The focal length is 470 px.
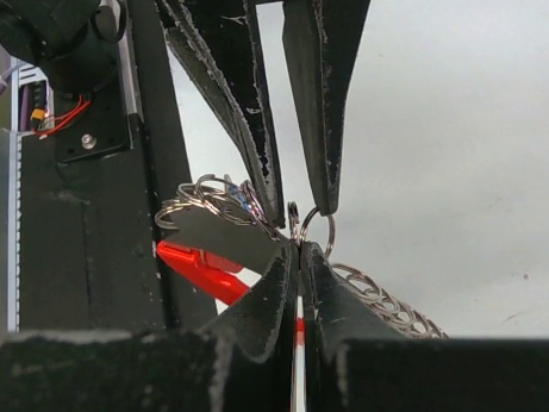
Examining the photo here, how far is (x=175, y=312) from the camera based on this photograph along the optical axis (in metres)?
0.388

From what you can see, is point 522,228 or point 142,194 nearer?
point 522,228

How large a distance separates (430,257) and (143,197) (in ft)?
0.845

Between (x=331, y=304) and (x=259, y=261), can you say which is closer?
(x=331, y=304)

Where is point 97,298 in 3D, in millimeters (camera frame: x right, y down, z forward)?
(-146, 76, 394)

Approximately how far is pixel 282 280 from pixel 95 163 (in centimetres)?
38.9

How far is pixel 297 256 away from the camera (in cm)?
12.8

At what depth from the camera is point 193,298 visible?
390 millimetres

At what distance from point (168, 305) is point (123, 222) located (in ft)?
0.290

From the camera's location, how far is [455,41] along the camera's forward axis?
47.0 centimetres

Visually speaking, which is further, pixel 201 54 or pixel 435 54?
pixel 435 54

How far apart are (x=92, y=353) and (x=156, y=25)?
0.554 meters

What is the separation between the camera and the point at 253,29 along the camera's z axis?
0.387 feet

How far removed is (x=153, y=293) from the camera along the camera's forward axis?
39.2 centimetres

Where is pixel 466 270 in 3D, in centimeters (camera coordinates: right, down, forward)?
(15.5, 5.3, 36.9)

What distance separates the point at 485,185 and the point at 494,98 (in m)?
0.097

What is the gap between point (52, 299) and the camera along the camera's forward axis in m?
0.398

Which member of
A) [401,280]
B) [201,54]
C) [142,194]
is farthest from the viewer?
[142,194]

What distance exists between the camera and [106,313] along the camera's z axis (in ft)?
1.273

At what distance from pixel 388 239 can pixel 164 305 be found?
192mm

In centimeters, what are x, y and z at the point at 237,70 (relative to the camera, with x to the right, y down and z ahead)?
(-1.0, -3.5, 12.2)

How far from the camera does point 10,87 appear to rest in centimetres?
51.1

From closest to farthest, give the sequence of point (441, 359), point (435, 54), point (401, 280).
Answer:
point (441, 359), point (401, 280), point (435, 54)
